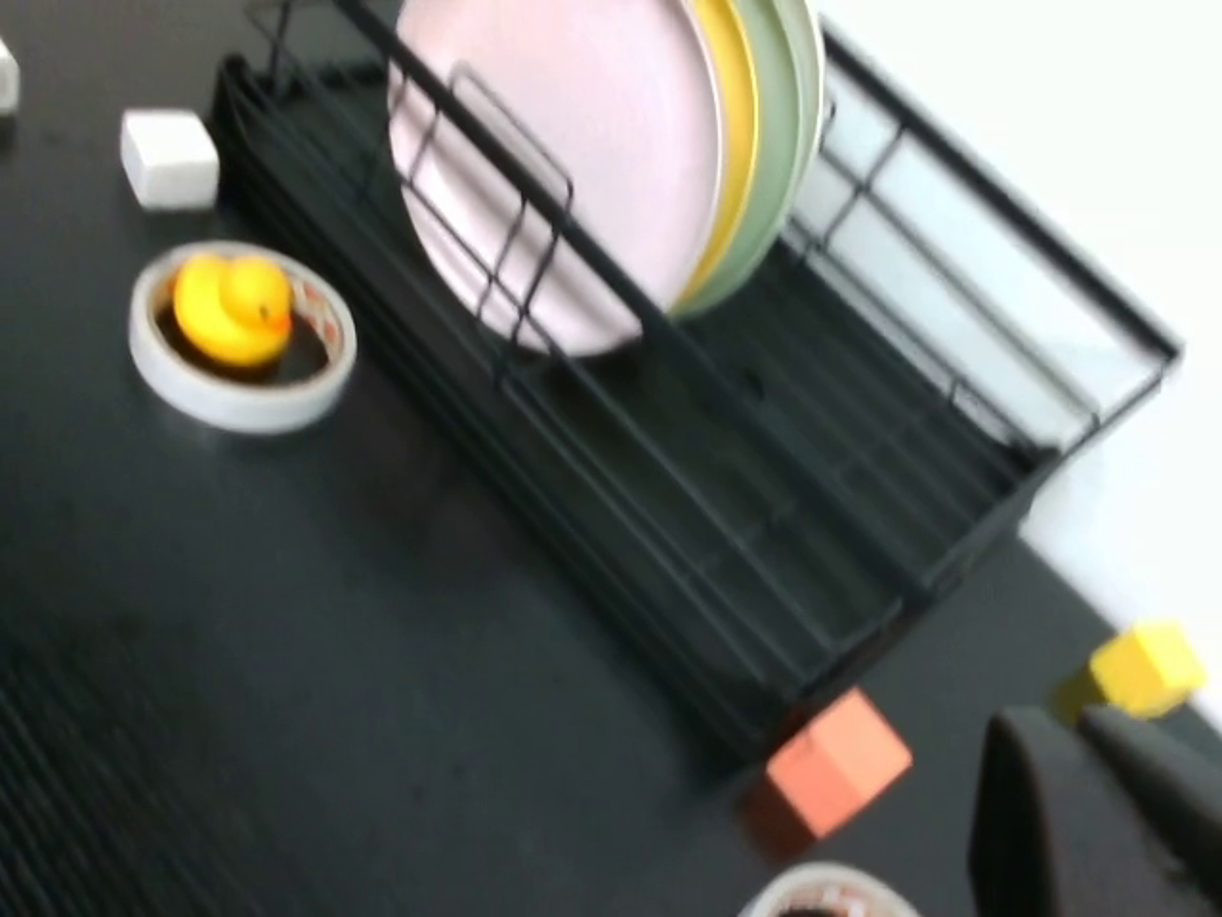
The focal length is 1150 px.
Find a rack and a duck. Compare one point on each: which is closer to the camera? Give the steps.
Rack: at (837, 440), depth ≈ 64.3 cm
Duck: at (231, 300), depth ≈ 48.8 cm
Comparison: 48.8 < 64.3
Closer: duck
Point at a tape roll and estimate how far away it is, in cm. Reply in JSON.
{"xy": [231, 405], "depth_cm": 47.7}
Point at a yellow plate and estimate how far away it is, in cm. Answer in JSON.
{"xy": [739, 148], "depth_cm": 49.4}
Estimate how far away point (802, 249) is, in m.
0.74
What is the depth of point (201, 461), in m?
0.47
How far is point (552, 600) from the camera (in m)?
0.50
